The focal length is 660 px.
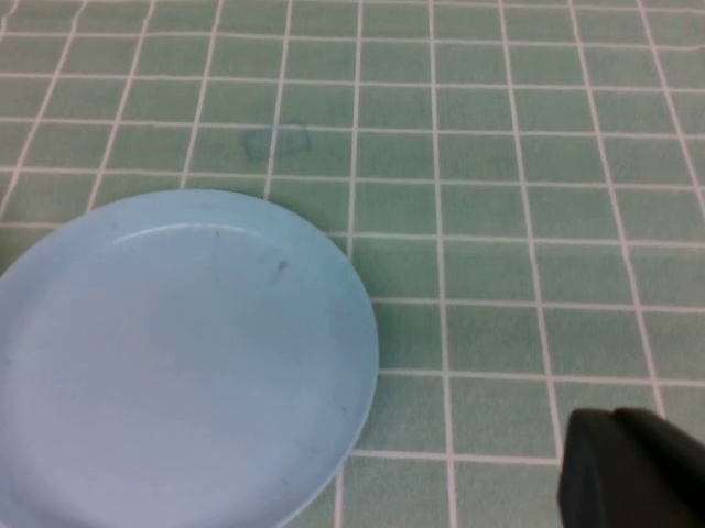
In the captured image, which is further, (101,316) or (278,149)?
(278,149)

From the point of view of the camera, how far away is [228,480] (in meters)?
0.286

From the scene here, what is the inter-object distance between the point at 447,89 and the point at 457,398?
0.209m

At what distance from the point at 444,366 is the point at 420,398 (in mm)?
20

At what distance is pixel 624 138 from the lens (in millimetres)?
399

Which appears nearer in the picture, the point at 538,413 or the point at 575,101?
the point at 538,413

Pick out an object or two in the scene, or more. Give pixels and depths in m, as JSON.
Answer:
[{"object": "blue plate", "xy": [177, 352], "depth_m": 0.319}]

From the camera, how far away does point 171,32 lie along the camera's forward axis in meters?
0.448

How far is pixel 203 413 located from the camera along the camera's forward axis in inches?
11.91

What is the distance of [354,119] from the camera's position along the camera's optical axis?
0.408 m

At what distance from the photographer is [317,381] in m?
0.310

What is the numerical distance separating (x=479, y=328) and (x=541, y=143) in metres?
0.135

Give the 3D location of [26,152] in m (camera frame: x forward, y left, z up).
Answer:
(0.391, 0.184, 0.071)

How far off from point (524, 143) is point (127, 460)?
27.7cm

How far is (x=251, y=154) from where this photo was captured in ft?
1.283

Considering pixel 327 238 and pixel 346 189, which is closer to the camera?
pixel 327 238

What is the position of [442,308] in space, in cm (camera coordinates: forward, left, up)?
(33.4, -4.9, -1.8)

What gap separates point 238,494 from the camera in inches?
11.10
